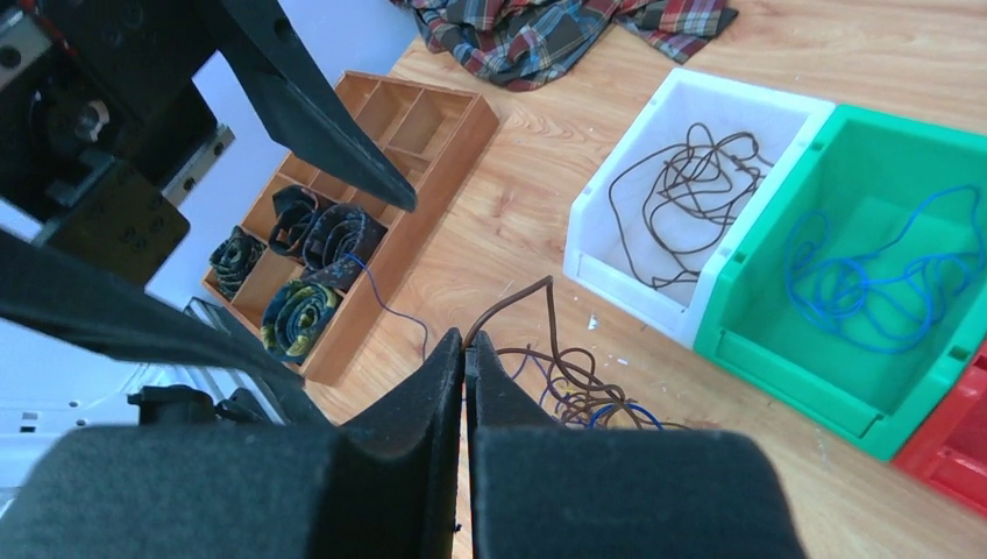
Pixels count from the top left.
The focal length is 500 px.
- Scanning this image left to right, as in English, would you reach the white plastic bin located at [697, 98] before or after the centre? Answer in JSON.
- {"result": "after"}
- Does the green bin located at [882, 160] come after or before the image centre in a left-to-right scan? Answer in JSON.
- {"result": "after"}
